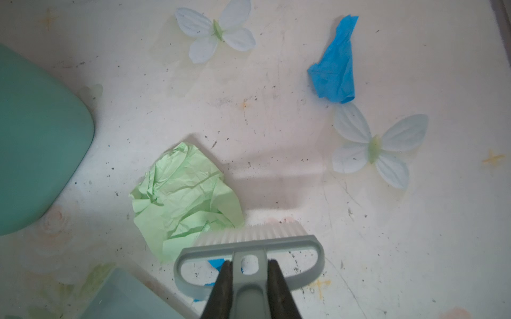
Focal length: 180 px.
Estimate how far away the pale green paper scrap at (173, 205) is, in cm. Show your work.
True size ≈ 11.1 cm
Edges: (137, 227), (223, 177)
Size in the image = √((223 - 137)² + (227 - 177)²) = 99 px
Distance from the camera = focal length × true size / size in the image = 180 × 11.1 / 99 = 20.2 cm
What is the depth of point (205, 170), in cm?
20.7
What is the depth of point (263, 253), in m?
0.090
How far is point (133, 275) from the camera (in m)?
0.210
